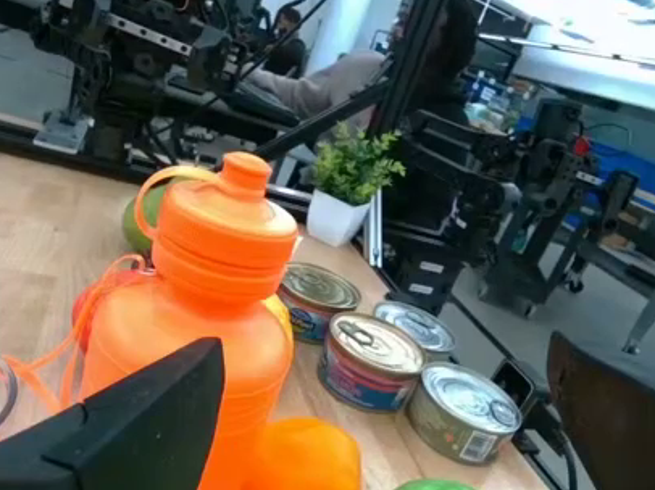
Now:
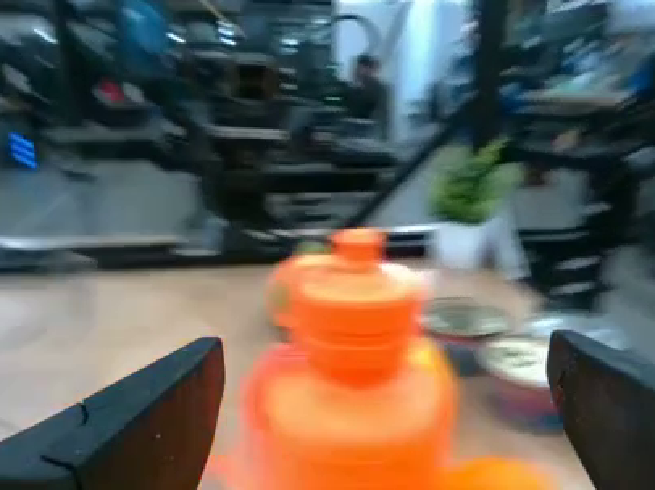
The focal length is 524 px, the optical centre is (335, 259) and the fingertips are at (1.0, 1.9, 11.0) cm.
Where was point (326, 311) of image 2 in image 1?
[196, 228]
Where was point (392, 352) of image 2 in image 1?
[255, 289]
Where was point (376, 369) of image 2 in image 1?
[232, 304]
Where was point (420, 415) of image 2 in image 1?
[262, 360]
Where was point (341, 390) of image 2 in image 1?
[188, 316]
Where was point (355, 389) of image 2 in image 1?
[204, 318]
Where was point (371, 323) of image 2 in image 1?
[242, 253]
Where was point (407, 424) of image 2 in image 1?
[247, 366]
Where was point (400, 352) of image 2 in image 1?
[262, 293]
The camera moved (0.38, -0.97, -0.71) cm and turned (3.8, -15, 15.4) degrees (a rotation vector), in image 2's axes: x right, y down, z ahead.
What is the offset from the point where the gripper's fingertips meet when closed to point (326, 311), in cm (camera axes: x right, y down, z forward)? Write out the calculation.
In image 1: (196, 228)
Lens distortion: small
Corrected for the turn = (196, 228) rotated by (-3.8, 15, -15.4) degrees = (336, 282)
Parallax in y = 282 - 311 = -29 px
Pixels from centre = 282 - 259 = 23 px
Depth = (focal length * move down - pixels from centre * move ahead) / parallax = (524 * (-0.97) - 23 * (-0.71)) / (-29) = (-508.28 - (-16.33)) / (-29) = -491.95 / (-29) = 17.0 cm
Right of the camera = (x - centre x) * depth / focal length = (326 - 335) * 17.0 / 524 = -0.3 cm
Down from the camera = (y - centre y) * depth / focal length = (311 - 259) * 17.0 / 524 = 1.7 cm
From the fingertips = (right, down, depth) - fingertips = (-0.3, 1.7, 17.0) - (1.0, 1.9, 11.0) = (-1.3, -0.2, 6.0) cm
Between the fingers? no
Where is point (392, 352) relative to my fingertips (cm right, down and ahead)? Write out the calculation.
In image 1: (255, 289)
Lens distortion: small
Corrected for the turn = (255, 289) rotated by (-3.8, 15, -15.4) degrees = (407, 326)
Parallax in y = 326 - 352 = -26 px
Pixels from centre = 326 - 259 = 67 px
Depth = (focal length * move down - pixels from centre * move ahead) / parallax = (524 * (-0.97) - 67 * (-0.71)) / (-26) = (-508.28 - (-47.57)) / (-26) = -460.71 / (-26) = 17.7 cm
Right of the camera = (x - centre x) * depth / focal length = (392 - 335) * 17.7 / 524 = 1.9 cm
Down from the camera = (y - centre y) * depth / focal length = (352 - 259) * 17.7 / 524 = 3.1 cm
From the fingertips = (right, down, depth) - fingertips = (1.9, 3.1, 17.7) - (1.0, 1.9, 11.0) = (0.9, 1.2, 6.7) cm
Between the fingers? no
